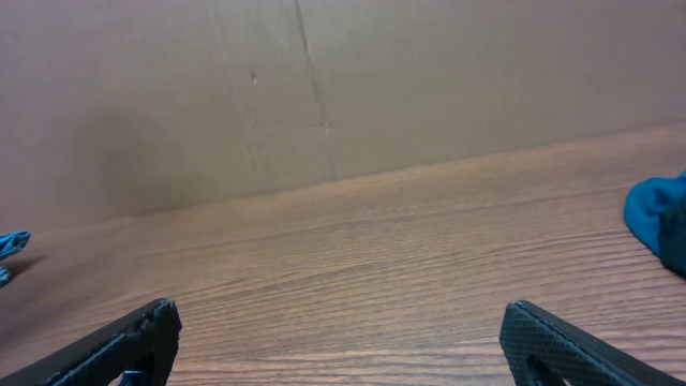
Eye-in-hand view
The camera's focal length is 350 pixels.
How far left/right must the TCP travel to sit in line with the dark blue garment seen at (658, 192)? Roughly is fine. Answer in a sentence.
The left/right gap between the gripper fingers and the dark blue garment seen at (658, 192) measures 13 inches right.
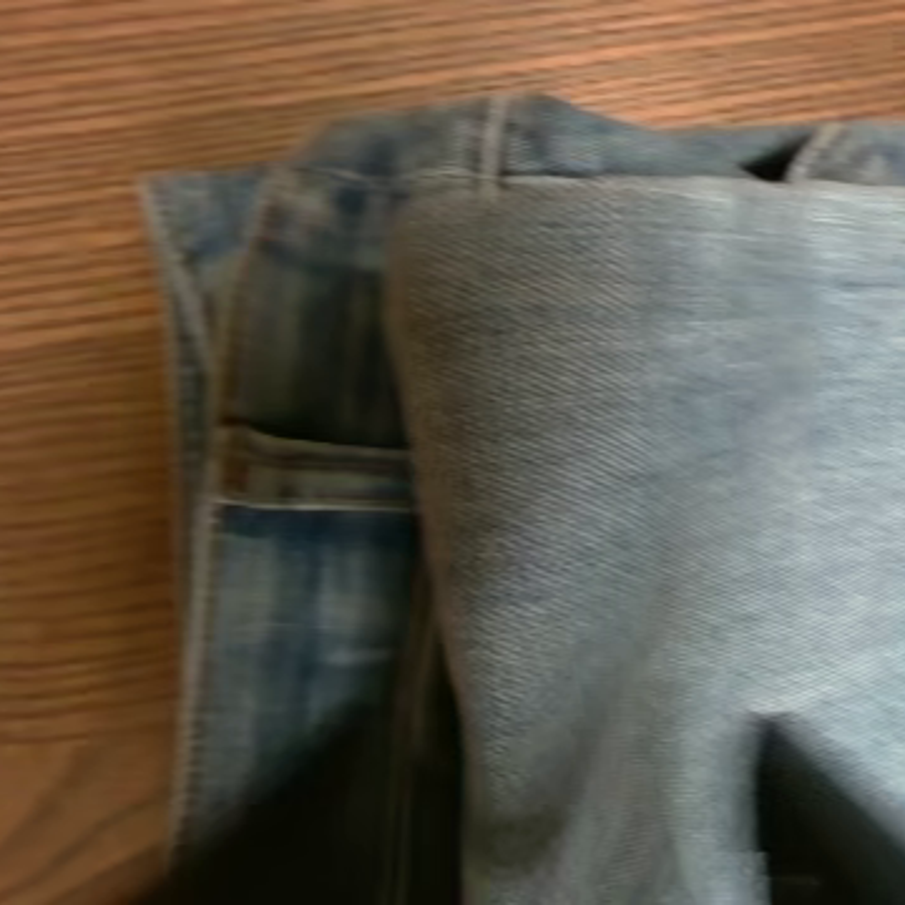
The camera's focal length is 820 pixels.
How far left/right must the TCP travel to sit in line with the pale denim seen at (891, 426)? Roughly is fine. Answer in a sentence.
The left/right gap between the gripper fingers and the pale denim seen at (891, 426) measures 3 inches right.
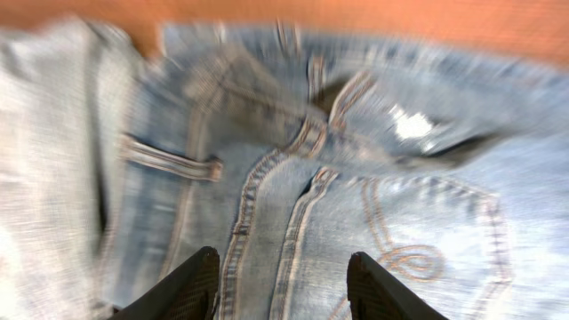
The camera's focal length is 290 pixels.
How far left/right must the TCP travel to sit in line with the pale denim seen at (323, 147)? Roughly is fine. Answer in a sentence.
The left/right gap between the gripper fingers and the pale denim seen at (323, 147) measures 1 inch right.
